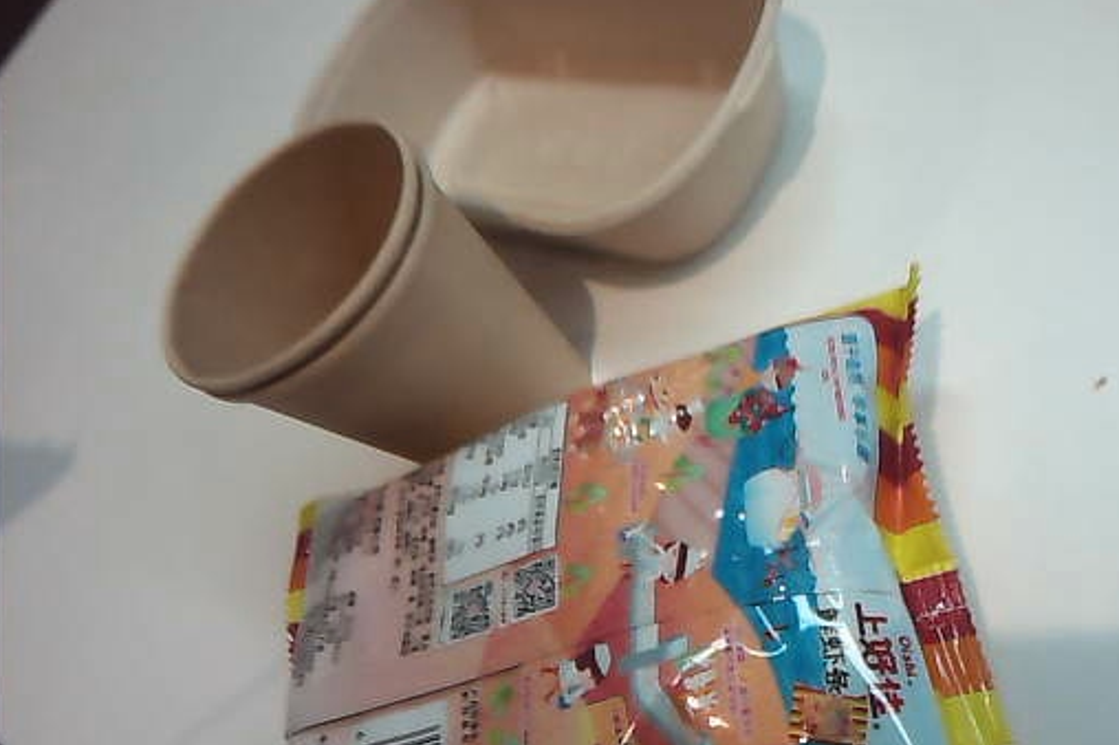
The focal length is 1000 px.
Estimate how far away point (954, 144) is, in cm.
29.3
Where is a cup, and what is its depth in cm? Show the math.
Pixel: (426, 351)
Endpoints: (261, 404), (475, 231)
Apparent span = sqrt((475 - 261)**2 + (404 - 231)**2) = 275 px
Real span ~ 6.5 cm
Distance from the camera = focal length * real span / apparent span = 1000 * 6.5 / 275 = 23.6 cm
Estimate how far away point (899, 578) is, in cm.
20.5
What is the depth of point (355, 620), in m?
0.23
